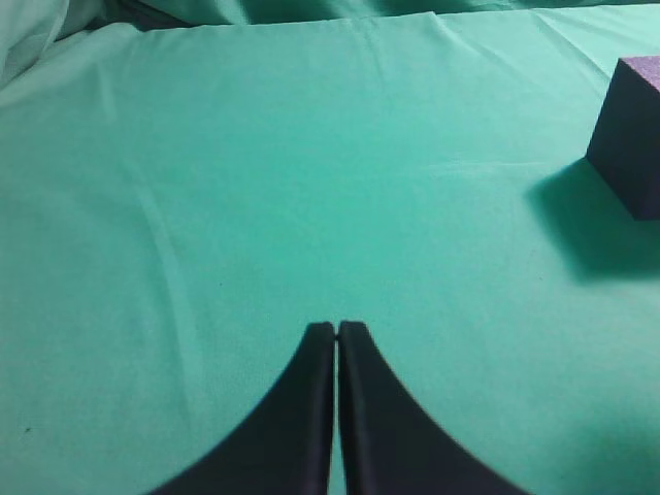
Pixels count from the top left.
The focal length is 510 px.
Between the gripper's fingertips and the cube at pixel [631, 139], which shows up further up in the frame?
the cube at pixel [631, 139]
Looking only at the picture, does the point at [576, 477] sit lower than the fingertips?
yes
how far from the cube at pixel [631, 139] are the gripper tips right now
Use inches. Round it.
about 12 inches
